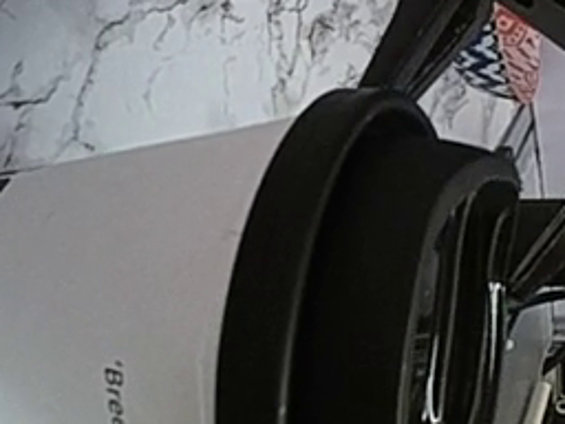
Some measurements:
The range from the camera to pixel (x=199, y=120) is 26.2 cm.
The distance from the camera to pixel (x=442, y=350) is 12.1 cm.
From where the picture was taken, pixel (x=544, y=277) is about 14.7 cm away.
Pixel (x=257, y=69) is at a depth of 29.2 cm.
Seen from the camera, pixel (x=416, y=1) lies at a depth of 15.2 cm.
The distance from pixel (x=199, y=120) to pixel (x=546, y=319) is 58.8 cm.
